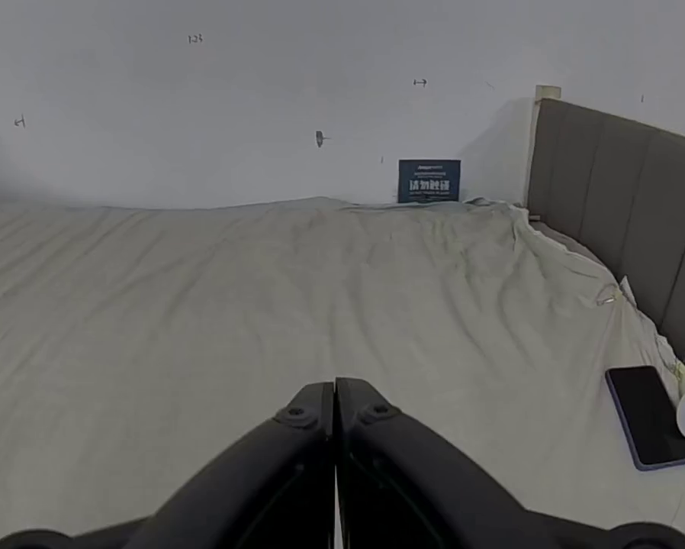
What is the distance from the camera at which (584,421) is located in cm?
46.2

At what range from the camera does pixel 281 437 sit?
0.085m

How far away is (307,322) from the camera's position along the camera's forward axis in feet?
2.187

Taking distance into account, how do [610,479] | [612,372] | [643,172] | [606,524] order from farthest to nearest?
[643,172] → [612,372] → [610,479] → [606,524]

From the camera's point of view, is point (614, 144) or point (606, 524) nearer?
point (606, 524)

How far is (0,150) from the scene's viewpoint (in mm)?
1124

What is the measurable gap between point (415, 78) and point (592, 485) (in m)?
1.018

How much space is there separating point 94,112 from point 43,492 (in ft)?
3.581

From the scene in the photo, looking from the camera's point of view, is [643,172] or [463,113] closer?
[643,172]

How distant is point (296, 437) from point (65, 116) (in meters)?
1.393

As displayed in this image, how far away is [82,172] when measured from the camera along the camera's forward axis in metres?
1.166

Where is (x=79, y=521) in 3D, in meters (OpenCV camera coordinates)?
(-0.259, 0.263, 0.348)

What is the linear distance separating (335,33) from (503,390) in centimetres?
94.2

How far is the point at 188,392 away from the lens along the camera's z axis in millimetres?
530

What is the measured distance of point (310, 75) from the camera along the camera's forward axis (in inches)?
41.71

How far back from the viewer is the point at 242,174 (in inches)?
46.51

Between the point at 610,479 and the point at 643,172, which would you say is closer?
the point at 610,479

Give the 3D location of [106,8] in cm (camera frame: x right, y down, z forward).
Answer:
(-67.9, -71.9, 94.2)

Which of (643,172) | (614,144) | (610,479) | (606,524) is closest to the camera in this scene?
(606,524)

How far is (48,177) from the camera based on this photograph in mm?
1171

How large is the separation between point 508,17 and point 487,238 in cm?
63.0

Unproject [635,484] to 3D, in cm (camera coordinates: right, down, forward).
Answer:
(31.3, 24.5, 37.6)

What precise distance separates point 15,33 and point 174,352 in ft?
3.913
